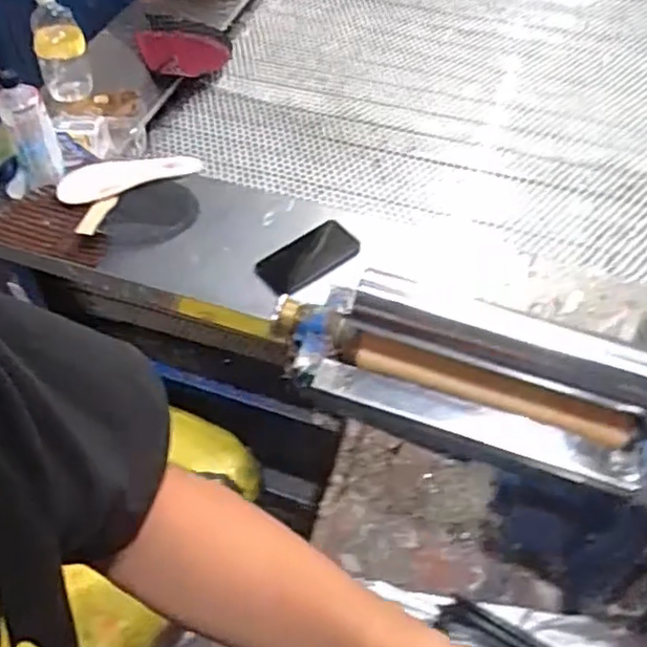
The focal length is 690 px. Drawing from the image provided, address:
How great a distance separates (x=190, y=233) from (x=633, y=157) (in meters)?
0.81

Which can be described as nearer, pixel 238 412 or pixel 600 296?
pixel 600 296

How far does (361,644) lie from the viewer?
0.35m

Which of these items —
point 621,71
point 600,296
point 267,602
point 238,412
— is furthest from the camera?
point 621,71

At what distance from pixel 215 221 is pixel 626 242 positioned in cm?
68.8

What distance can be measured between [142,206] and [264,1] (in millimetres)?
730

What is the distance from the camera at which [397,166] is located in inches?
48.91

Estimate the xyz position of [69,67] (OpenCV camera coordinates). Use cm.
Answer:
(-48.5, -48.8, 124.8)

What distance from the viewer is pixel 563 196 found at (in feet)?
3.95

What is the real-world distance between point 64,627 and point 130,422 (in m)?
0.10

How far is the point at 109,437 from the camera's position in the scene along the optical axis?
36.5 cm

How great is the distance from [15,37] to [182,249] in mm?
1047

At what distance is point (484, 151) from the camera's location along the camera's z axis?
126.7cm

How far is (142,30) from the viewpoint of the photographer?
4.697 ft

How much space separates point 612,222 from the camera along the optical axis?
1.18 metres

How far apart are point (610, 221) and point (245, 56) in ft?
2.67

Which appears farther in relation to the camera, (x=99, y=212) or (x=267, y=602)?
(x=99, y=212)

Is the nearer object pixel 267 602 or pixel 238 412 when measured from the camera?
pixel 267 602

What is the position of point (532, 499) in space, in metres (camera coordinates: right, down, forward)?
(0.204, 0.170, 0.708)

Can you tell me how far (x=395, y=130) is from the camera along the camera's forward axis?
1.29 meters

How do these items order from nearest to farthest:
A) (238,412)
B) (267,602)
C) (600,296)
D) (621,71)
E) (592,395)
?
(267,602) → (592,395) → (600,296) → (238,412) → (621,71)

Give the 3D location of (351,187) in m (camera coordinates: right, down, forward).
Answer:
(0.051, -0.249, 1.227)

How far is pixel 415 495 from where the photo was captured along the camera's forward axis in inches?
32.50
